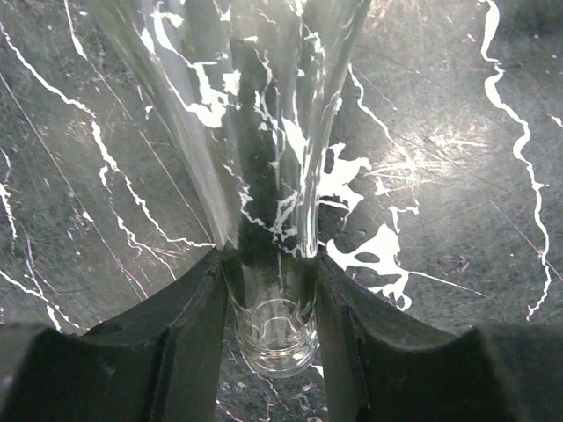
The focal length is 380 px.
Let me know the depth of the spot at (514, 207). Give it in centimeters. 13.9
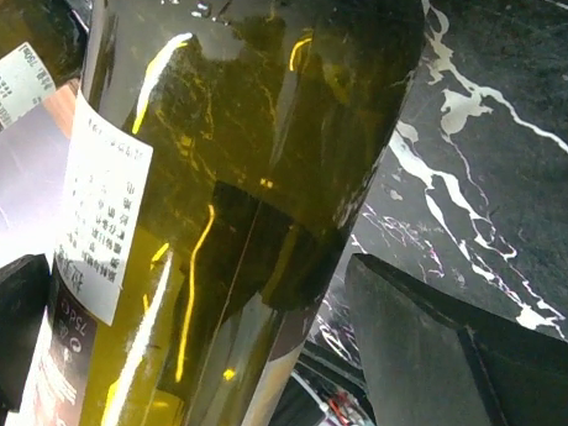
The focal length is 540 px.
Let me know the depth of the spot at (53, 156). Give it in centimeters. 68.8
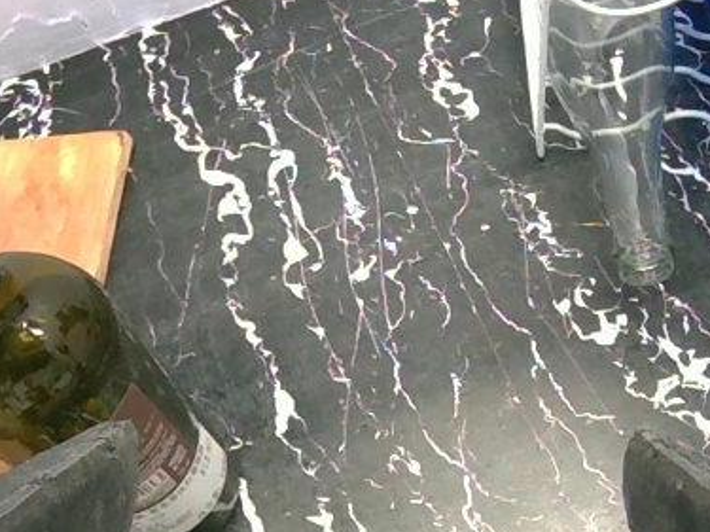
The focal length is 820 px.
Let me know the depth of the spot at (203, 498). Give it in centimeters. 39.3
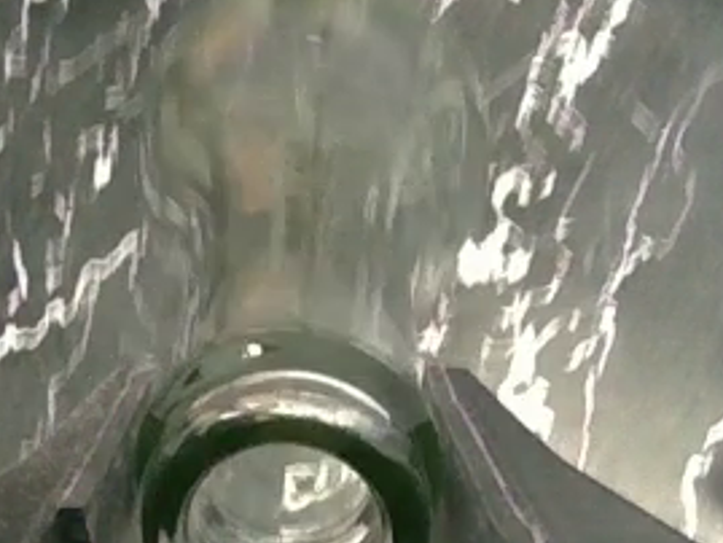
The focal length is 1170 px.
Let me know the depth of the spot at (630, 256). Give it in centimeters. 39.2
